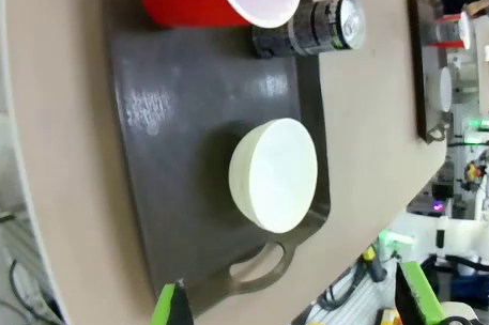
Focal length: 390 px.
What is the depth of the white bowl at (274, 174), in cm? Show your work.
Actual size ~ 10.6 cm
Edge pixels: (272, 120), (272, 232)
Size in pixels = 232 - 120 = 112 px
Depth = focal length * actual size / size in pixels = 390 * 10.6 / 112 = 36.9 cm
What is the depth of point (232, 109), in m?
0.39
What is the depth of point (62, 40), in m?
0.25
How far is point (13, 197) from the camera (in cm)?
75.4
